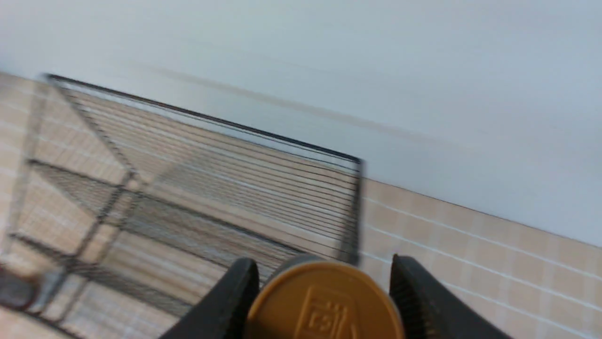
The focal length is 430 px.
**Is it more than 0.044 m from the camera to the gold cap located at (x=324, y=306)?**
Yes.

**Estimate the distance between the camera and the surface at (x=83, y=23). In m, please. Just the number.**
0.570

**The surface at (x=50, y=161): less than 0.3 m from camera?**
No.

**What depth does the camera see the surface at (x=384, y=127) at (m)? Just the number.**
0.516

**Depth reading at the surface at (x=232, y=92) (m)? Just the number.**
0.575

